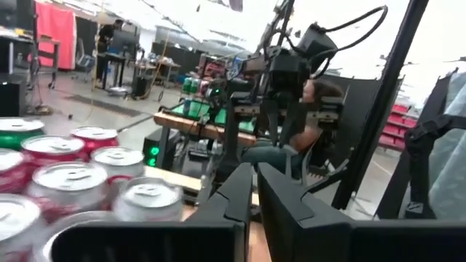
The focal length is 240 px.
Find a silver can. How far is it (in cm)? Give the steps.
Pixel: (148, 202)
Opposite edges: (115, 199), (181, 198)
Apparent size = sqrt((181 - 115)**2 + (199 - 198)**2) = 66 px
Actual size ~ 5.8 cm
Depth = focal length * actual size / apparent size = 240 * 5.8 / 66 = 21.1 cm
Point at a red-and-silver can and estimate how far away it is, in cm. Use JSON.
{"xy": [68, 186], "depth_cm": 20.1}
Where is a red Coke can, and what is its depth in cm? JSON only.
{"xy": [47, 149], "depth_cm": 24.8}
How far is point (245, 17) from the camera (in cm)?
484.1
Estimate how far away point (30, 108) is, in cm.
332.6
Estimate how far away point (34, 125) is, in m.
0.296
